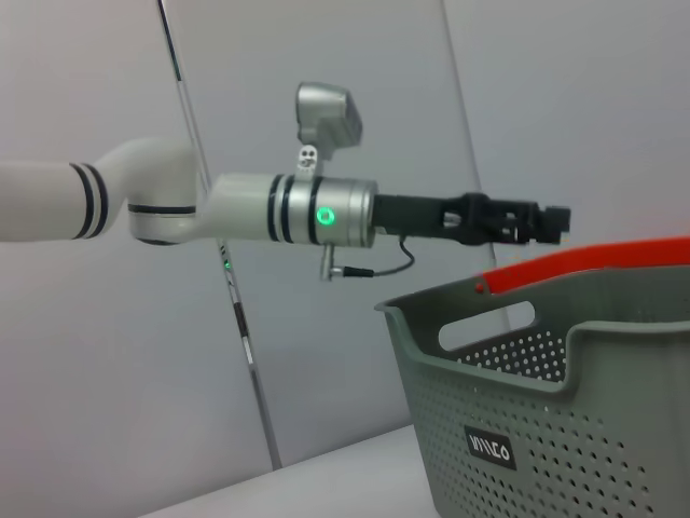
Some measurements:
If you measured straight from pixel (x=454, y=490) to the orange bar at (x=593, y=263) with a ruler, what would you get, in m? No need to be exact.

0.28 metres

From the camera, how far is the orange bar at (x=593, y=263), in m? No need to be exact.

0.65 metres

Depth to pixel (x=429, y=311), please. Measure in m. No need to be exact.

0.62 metres

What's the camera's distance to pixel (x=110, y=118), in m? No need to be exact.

0.76 metres

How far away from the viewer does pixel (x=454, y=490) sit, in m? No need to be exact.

0.51 metres

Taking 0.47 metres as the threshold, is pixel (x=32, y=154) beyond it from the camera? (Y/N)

Y

